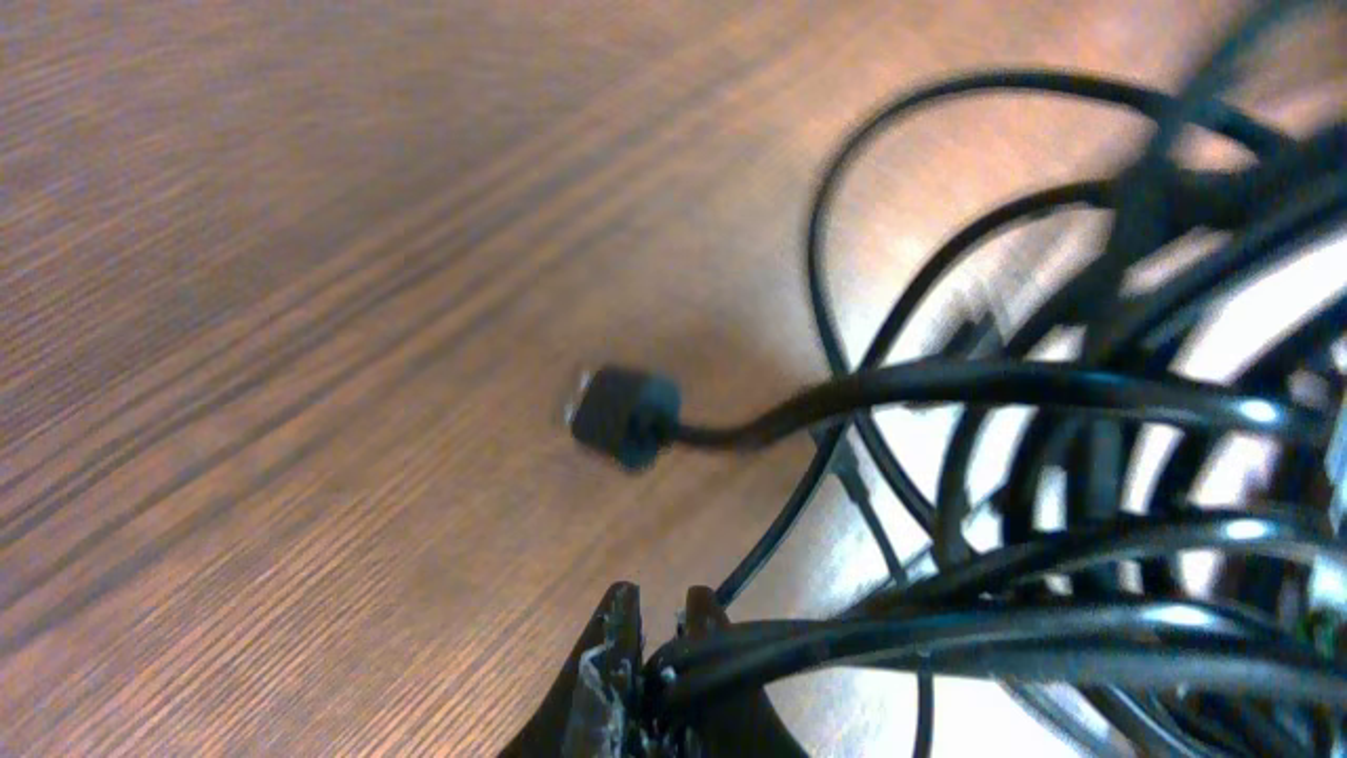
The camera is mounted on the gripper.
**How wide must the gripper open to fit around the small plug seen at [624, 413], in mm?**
~31 mm.

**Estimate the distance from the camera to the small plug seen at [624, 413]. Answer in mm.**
~207 mm.

